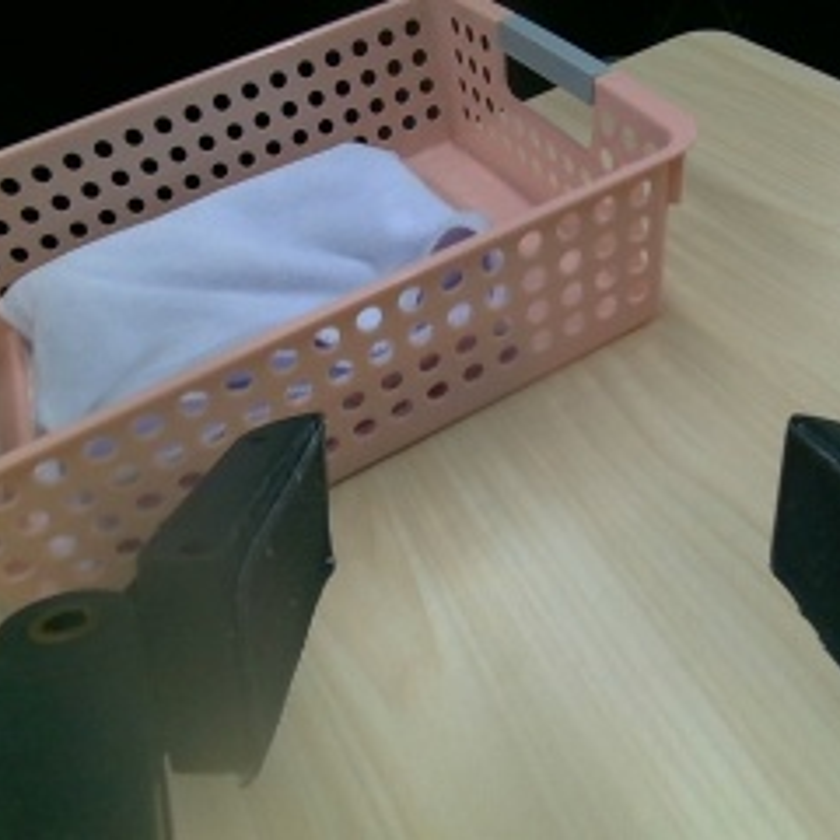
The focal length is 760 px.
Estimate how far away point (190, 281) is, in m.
0.330
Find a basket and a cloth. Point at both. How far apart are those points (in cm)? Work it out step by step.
Basket: pixel (516, 299), depth ≈ 27.3 cm
Cloth: pixel (218, 264), depth ≈ 33.1 cm
Gap in the image plane ≈ 12.9 cm
Depth gap = 33.1 − 27.3 = 5.8 cm
Total distance = √(gap in the image plane² + depth gap²) = √(12.9² + 5.8²) = 14.1 cm
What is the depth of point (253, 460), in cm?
8.8
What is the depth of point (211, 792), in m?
0.226
